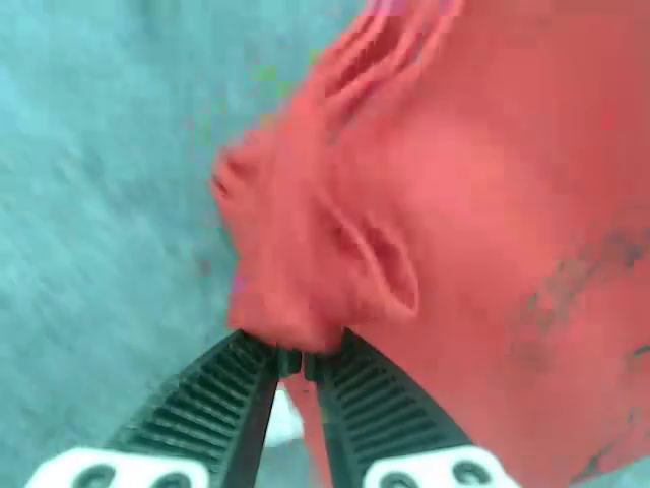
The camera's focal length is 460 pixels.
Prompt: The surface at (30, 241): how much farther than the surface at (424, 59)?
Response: 3.1cm

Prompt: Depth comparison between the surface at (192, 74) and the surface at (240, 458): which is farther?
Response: the surface at (192, 74)

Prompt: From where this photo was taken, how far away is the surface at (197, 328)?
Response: 16.7cm

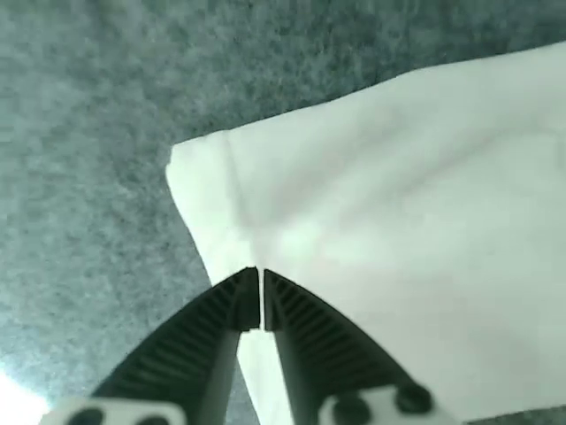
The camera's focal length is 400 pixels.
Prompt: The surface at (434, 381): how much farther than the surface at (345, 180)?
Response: 2.6cm

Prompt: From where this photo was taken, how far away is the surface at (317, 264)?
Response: 15.6cm

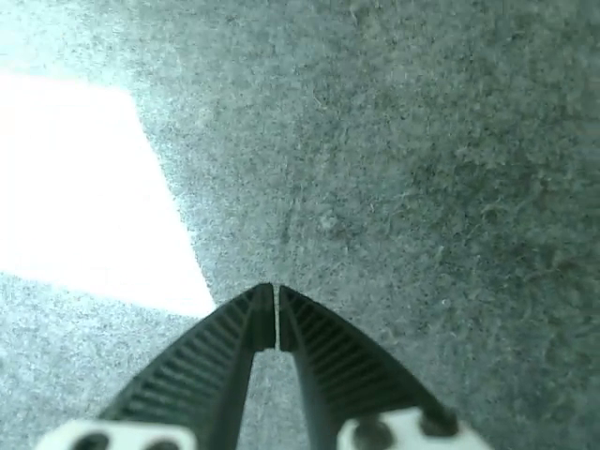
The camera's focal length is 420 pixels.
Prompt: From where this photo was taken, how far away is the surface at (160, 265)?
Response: 26.9cm

